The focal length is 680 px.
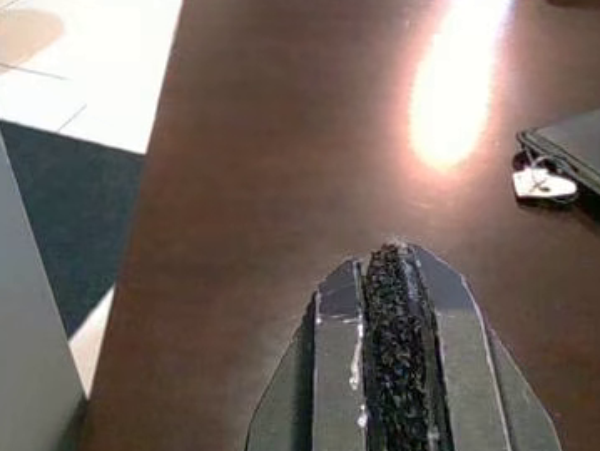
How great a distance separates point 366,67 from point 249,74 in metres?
0.071

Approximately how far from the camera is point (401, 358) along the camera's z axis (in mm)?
80

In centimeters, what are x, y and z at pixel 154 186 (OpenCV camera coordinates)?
(-6.8, -1.8, 31.9)

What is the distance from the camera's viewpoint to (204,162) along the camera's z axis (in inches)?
13.17

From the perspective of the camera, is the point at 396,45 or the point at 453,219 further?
the point at 396,45

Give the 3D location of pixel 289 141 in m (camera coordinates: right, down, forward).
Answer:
(-0.006, -0.043, 0.351)

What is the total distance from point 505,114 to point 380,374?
0.321 meters

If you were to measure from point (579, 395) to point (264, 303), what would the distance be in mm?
117

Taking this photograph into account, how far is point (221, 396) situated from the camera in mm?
232

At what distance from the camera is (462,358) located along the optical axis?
7.9 cm

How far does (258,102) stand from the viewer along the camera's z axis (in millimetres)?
379

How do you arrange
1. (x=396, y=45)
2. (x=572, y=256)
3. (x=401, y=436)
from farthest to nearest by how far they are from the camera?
1. (x=396, y=45)
2. (x=572, y=256)
3. (x=401, y=436)

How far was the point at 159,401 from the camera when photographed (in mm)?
230

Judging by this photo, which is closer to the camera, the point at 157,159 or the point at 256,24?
the point at 157,159

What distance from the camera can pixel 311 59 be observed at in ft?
1.371

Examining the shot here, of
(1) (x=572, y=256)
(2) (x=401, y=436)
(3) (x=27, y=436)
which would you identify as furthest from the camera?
(1) (x=572, y=256)

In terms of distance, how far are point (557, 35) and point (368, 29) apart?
0.415 ft

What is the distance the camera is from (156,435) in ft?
0.724

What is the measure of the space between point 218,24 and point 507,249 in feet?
0.851

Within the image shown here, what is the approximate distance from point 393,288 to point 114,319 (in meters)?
0.188

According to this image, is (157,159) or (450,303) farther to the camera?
(157,159)

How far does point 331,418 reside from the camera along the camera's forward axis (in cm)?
7.2

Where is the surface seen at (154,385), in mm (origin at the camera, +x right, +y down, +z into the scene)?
(-50, 55, 235)
